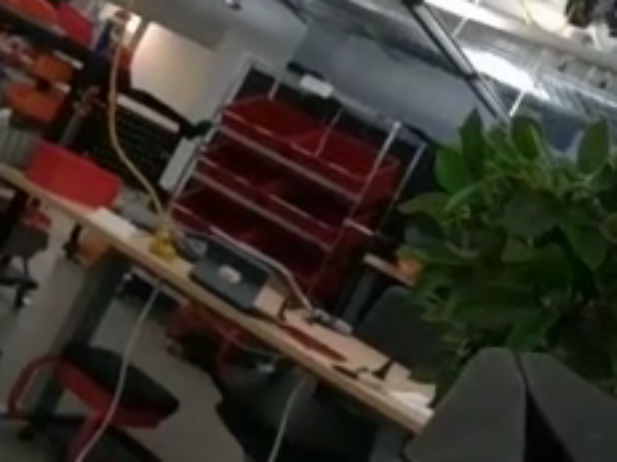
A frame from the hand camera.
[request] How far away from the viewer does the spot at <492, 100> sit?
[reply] It's about 5.449 m away.
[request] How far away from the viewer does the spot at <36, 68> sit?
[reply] It's about 3.309 m away.
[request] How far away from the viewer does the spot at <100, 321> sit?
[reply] It's about 3.493 m away.
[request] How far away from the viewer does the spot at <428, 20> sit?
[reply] It's about 5.355 m away.
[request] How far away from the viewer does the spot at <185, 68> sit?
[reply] It's about 5.645 m away.
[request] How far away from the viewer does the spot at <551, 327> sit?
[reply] It's about 0.469 m away.
